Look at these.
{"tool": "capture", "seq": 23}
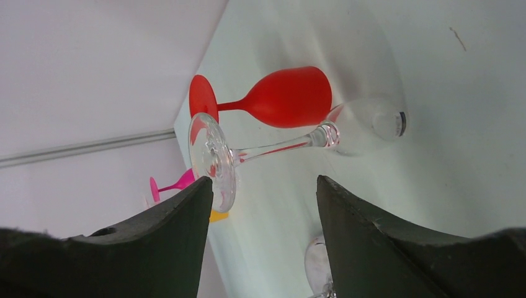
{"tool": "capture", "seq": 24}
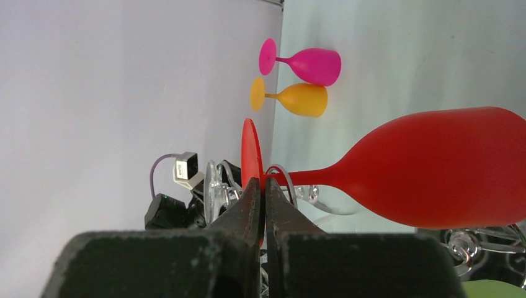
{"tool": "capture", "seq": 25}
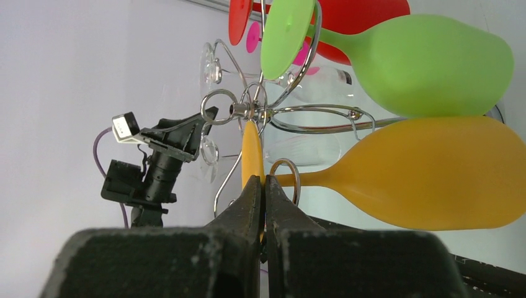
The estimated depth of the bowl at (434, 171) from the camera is 14.1 cm.
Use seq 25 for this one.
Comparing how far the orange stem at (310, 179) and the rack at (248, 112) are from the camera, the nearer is the orange stem.
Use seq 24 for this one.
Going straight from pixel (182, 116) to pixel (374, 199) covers 75.2 cm.
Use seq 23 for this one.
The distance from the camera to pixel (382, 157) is 31.0 cm.
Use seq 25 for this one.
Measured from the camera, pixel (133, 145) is 82.4 cm away.
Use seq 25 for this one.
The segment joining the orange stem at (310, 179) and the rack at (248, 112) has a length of 11.9 cm.
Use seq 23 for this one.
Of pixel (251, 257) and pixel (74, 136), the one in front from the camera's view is pixel (251, 257).
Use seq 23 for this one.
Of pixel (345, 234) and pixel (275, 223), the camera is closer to pixel (345, 234).
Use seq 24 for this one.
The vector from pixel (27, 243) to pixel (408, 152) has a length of 93.1 cm.
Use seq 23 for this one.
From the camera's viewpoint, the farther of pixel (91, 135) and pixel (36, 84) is pixel (91, 135).
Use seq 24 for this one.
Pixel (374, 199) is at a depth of 14.6 cm.
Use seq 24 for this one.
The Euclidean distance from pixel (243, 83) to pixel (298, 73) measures 33.4 cm.
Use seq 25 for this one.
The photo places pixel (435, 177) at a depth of 14.0 cm.
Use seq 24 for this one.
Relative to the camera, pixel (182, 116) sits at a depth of 81.7 cm.
